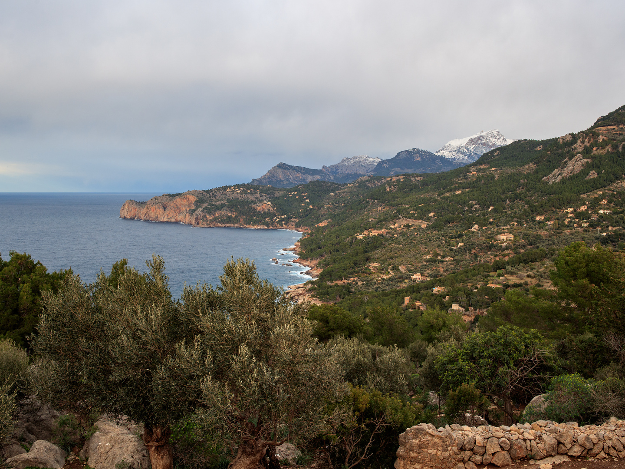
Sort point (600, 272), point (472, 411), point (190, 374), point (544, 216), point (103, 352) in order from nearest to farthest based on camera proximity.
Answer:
point (190, 374) < point (103, 352) < point (472, 411) < point (600, 272) < point (544, 216)

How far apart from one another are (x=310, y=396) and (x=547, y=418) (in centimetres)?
726

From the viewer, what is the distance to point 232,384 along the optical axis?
711cm

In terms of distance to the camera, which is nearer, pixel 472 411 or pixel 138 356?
pixel 138 356

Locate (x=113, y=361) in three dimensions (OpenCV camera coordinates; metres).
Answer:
(-4.90, 3.14, 7.85)

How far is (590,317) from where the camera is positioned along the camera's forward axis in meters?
13.0

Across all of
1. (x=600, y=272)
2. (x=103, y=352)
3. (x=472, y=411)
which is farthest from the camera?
(x=600, y=272)

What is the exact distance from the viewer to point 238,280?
864 centimetres

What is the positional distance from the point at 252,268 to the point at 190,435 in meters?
4.85

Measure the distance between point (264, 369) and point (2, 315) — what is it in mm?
16802

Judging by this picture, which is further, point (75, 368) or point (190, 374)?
point (75, 368)

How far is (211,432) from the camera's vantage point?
646 centimetres

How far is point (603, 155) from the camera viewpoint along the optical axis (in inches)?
2287

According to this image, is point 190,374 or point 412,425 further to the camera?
point 412,425

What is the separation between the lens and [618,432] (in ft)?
21.3

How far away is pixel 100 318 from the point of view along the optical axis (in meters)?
8.83

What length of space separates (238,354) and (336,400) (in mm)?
3517

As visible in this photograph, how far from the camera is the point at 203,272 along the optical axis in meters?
73.6

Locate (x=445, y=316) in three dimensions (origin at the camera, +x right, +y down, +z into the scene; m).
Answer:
(10.82, 6.68, 24.79)

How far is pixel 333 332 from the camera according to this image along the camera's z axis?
69.5 ft

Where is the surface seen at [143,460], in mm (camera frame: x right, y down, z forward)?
(-4794, 6470, 9018)

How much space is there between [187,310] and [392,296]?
1683 inches

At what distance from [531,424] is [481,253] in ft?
174
